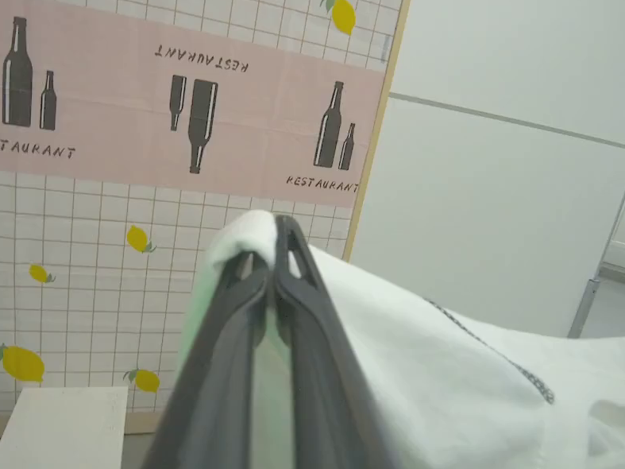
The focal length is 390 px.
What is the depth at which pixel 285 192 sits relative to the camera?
828 mm

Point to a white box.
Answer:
(66, 438)

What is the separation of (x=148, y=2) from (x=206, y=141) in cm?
26.1

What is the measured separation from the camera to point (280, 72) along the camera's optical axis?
2.423ft

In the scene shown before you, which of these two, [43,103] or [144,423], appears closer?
[43,103]

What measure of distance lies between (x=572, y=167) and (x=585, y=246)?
338 millimetres

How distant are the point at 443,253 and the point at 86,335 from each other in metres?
0.998

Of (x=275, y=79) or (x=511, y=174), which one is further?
(x=511, y=174)

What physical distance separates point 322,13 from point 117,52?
394 millimetres

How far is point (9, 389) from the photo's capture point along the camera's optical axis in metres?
0.750

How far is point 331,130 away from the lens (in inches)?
32.42

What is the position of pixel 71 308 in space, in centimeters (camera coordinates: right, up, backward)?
(-48.7, -15.3, -73.7)

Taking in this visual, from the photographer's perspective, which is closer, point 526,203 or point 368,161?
point 368,161

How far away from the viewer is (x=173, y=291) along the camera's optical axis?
80.9 cm

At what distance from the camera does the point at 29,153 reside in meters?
0.609

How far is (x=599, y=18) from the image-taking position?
1.102 meters

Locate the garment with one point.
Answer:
(464, 407)

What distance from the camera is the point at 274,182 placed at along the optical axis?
81.1 centimetres

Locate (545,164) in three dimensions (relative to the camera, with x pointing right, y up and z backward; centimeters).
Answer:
(69.4, 21.5, -125.4)
